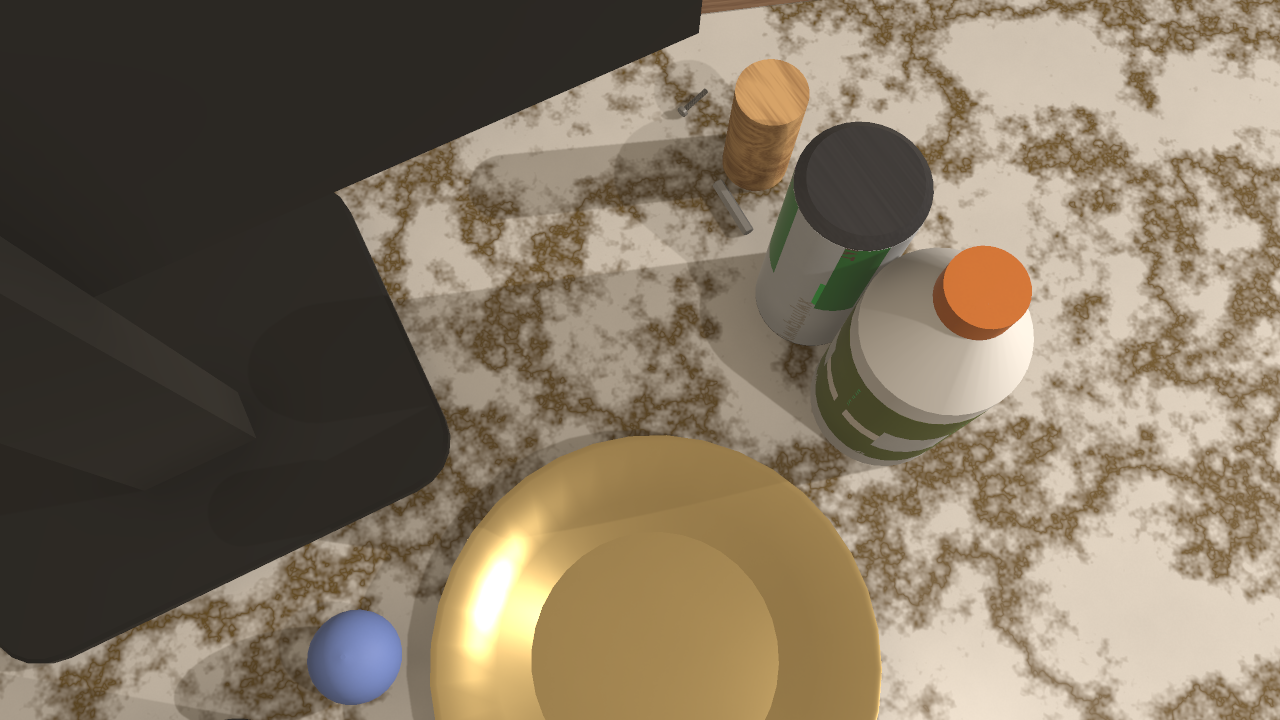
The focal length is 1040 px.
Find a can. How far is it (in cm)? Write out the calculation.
Pixel: (840, 227)
Edges: (785, 198), (886, 265)
Span in the image = sqrt((886 - 785)**2 + (265 - 198)**2) = 121 px
True span ~ 4.7 cm
Depth = focal length * true span / span in the image = 1040 * 4.7 / 121 = 40.4 cm
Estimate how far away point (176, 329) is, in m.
0.500
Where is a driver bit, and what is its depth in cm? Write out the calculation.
Pixel: (733, 207)
Edges: (716, 181), (749, 232)
Span in the image = sqrt((749 - 716)**2 + (232 - 181)**2) = 61 px
True span ~ 3.2 cm
Depth = focal length * true span / span in the image = 1040 * 3.2 / 61 = 54.6 cm
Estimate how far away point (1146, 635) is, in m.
0.475
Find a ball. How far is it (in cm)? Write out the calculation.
Pixel: (354, 657)
Edges: (307, 657), (401, 657)
Span in the image = 401 - 307 = 94 px
True span ~ 3.9 cm
Depth = focal length * true span / span in the image = 1040 * 3.9 / 94 = 43.1 cm
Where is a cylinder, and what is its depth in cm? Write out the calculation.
Pixel: (764, 123)
Edges: (730, 118), (798, 132)
Span in the image = sqrt((798 - 730)**2 + (132 - 118)**2) = 69 px
True span ~ 3.2 cm
Depth = focal length * true span / span in the image = 1040 * 3.2 / 69 = 48.2 cm
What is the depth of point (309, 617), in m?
0.474
